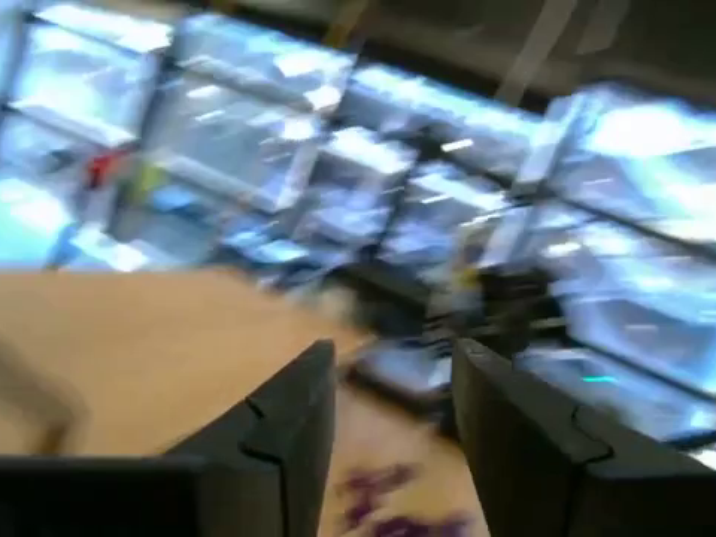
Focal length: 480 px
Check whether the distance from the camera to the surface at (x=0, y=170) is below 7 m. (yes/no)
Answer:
yes
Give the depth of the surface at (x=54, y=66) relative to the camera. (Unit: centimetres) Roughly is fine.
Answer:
359 cm
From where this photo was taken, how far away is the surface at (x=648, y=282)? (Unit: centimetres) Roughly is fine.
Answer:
269 cm
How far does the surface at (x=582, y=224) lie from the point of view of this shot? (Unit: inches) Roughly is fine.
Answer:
109 in
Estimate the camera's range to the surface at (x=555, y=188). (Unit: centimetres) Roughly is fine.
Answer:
279 cm
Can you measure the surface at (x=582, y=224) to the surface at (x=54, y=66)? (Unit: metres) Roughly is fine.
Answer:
3.91 m
